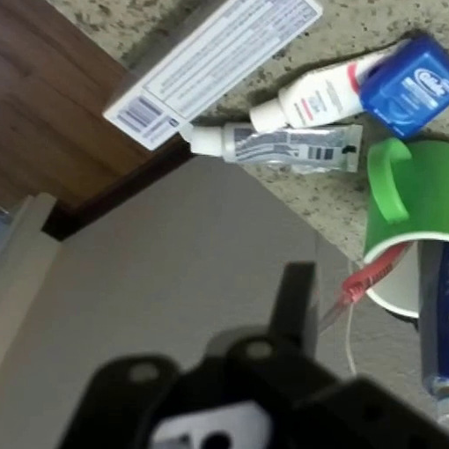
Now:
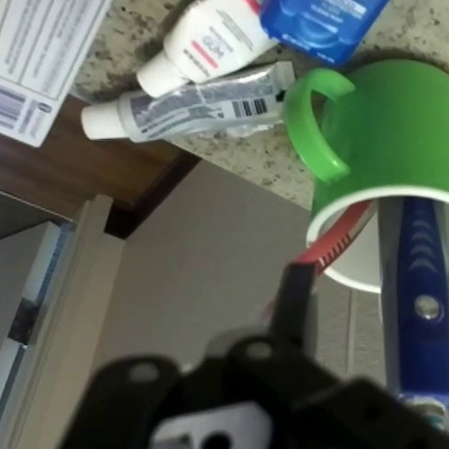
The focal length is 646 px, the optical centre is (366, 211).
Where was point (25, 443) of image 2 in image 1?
out of view
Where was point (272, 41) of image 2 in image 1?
[358, 110]
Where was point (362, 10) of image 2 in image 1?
[434, 104]
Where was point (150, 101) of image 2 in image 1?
[251, 134]
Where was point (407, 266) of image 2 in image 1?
[444, 291]
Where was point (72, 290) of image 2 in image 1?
out of view
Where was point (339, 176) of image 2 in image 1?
[400, 218]
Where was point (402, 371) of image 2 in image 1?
[439, 362]
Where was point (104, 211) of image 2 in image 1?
[45, 210]
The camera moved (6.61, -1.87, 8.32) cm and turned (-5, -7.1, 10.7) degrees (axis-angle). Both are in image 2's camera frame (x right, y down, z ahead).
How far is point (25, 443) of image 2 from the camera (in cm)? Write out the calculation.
In image 1: out of view, so can't triangulate
Estimated depth ~ 140.4 cm
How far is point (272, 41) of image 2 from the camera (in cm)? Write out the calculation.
In image 1: (358, 110)
Lens distortion: small
Corrected for the turn = (358, 110) rotated by (5, 7.1, -10.7) degrees = (414, 47)
Shift in x = 414 - 272 = 142 px
Pixels from centre = 414 - 366 = 48 px
Depth = (focal length * move right - pixels from centre * move ahead) / shift = (646 * 6.61 - 48 * 8.32) / 142 = (4270.06 - 399.36) / 142 = 3870.7 / 142 = 27.3 cm
